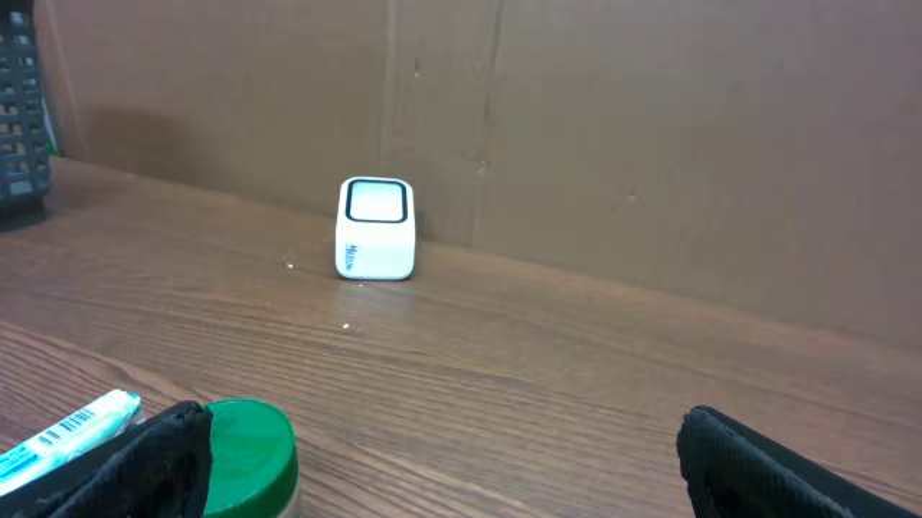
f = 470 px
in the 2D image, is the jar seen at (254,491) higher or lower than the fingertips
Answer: Lower.
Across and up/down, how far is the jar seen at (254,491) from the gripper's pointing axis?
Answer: 8.1 cm left, 9.1 cm down.
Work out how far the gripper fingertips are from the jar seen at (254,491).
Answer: 13.5 cm.
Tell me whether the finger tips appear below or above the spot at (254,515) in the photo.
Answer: Above.
